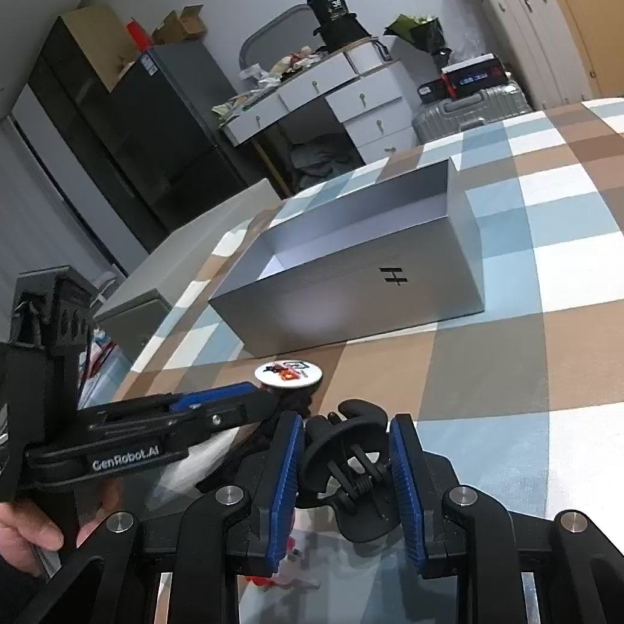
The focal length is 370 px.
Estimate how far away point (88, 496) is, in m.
0.146
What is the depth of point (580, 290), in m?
0.176
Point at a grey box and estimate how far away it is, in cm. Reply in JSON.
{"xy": [389, 255], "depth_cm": 19.5}
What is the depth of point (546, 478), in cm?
12.1
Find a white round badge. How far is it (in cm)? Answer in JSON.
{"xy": [288, 375], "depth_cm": 22.6}
